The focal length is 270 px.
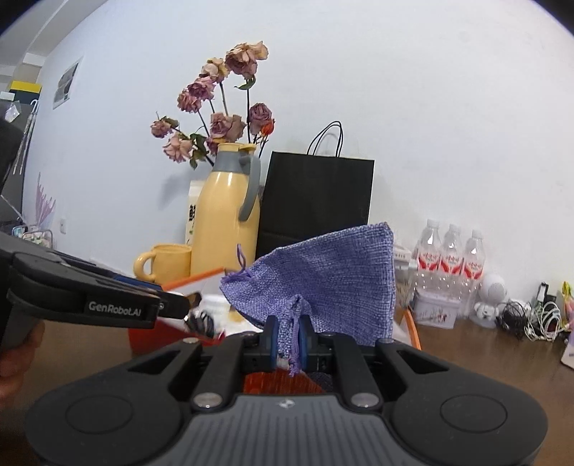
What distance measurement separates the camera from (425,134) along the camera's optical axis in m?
0.573

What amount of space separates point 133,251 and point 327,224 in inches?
31.28

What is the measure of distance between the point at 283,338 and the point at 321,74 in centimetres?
76.3

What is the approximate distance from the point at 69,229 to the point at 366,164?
5.063 ft

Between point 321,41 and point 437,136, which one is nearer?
point 437,136

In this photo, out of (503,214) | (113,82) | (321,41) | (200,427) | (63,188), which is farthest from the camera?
(63,188)

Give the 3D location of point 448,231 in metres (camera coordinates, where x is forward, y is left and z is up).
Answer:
(0.581, -0.405, 0.070)

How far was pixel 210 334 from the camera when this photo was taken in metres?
0.281

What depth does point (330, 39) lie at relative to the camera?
599 millimetres

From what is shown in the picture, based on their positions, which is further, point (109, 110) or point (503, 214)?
point (109, 110)

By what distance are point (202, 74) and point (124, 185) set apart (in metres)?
0.647

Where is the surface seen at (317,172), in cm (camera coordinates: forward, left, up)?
(58.3, -6.7, 19.7)

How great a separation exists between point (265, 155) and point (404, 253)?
0.463 meters

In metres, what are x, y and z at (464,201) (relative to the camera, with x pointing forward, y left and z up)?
(0.566, -0.454, 0.148)

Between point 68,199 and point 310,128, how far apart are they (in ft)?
4.564

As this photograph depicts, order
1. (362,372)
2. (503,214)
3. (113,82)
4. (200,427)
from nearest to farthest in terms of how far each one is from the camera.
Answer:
(200,427)
(362,372)
(503,214)
(113,82)

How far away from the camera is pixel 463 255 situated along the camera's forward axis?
0.556m

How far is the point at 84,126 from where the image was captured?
1.003 m

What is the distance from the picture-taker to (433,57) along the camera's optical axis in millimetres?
514

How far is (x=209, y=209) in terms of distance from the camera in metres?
0.503

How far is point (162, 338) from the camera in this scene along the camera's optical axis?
0.250 meters

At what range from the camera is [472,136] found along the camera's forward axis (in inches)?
20.75

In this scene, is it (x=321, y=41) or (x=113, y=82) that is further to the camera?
(x=113, y=82)
